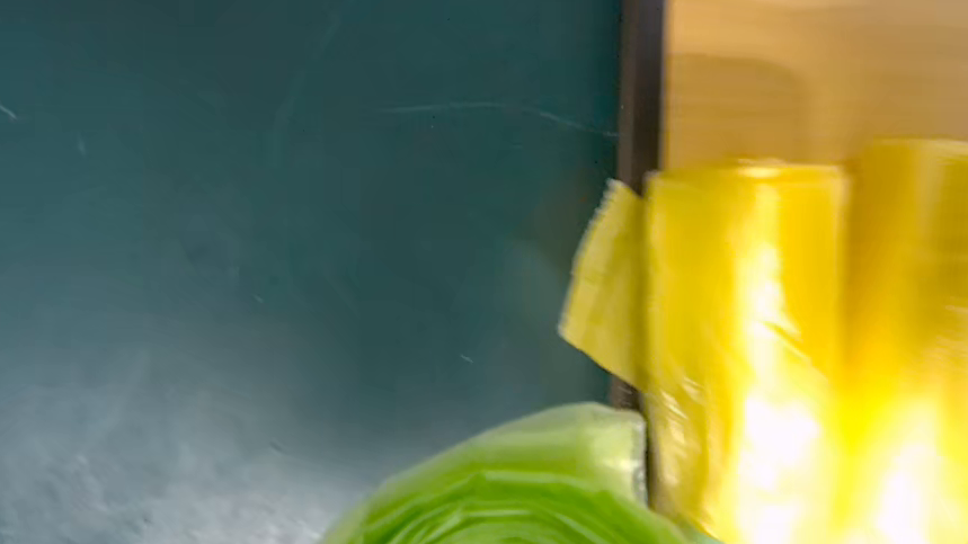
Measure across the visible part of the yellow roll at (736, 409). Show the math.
Actual size ≈ 5.1 cm
Edge pixels: (647, 407), (833, 413)
Size in the image = sqrt((833 - 647)^2 + (413 - 407)^2) = 186 px
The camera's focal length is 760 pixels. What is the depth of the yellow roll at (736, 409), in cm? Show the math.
Distance from the camera = focal length * actual size / size in the image = 760 * 5.1 / 186 = 20.8 cm
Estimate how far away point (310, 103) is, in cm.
21.6
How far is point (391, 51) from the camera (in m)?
0.22
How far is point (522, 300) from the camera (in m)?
0.25
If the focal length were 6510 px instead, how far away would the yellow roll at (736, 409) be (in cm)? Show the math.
Distance from the camera = focal length * actual size / size in the image = 6510 * 5.1 / 186 = 178.5 cm
